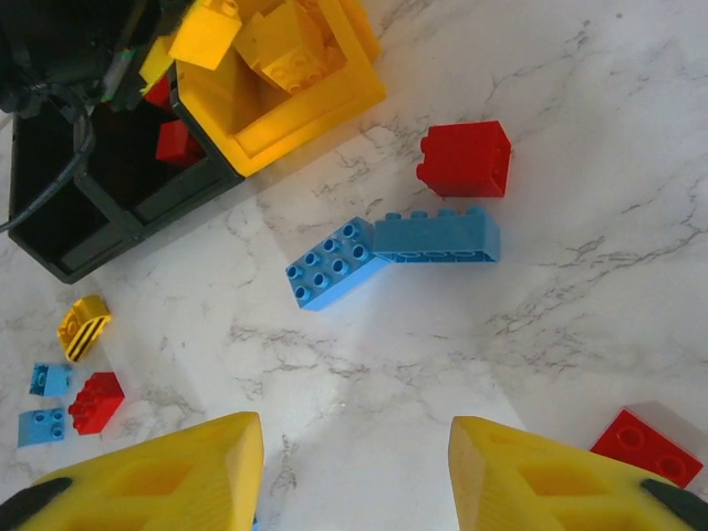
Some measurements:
Answer true or false: the flatter blue lego @ (343, 260) is to the left of the studded blue lego @ (42, 425).
false
To slide the flatter blue lego @ (343, 260) horizontally in the image until it touches the studded blue lego @ (42, 425), which way does the flatter blue lego @ (343, 260) move, left or right?
left
With a depth crop keeping only points closer than some threshold, which of the studded blue lego @ (42, 425) or the flatter blue lego @ (343, 260) could be kept while the other is removed?
the flatter blue lego
For the studded blue lego @ (42, 425) and the red lego @ (466, 163) to be equally far from the camera by moving only the studded blue lego @ (42, 425), should the studded blue lego @ (42, 425) go toward the camera or away from the camera?
toward the camera
Picture a shutter sliding down over the image from the top. Which gets covered first: the flatter blue lego @ (343, 260) or the red lego @ (466, 163)?
the red lego
